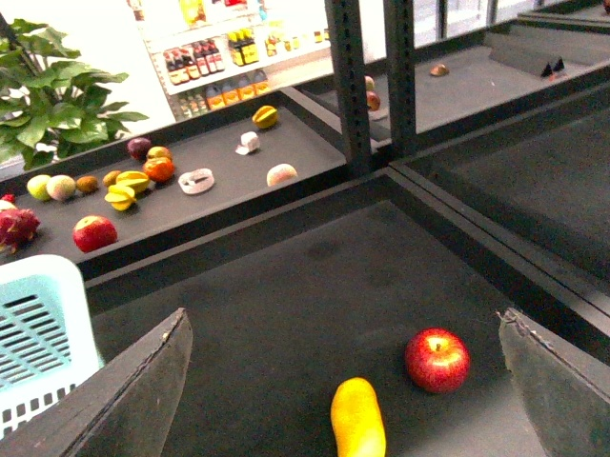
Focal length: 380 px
[request] Approach-axis distance from fingertips to the mango @ 356,419, please.
[reply] roughly 20.1 cm
[request] Approach-axis distance from fingertips to the basket @ 39,323, please.
[reply] roughly 22.0 cm
[request] Approach-axis distance from fingertips to the red apple @ 437,360, please.
[reply] roughly 25.1 cm
[request] In which direction and by how much should the end effector translate sideways to align with the red apple @ 437,360?
[reply] right 15.5 cm
[request] In which lateral direction, left or right, does the basket @ 39,323 sit relative to the gripper?
[reply] left
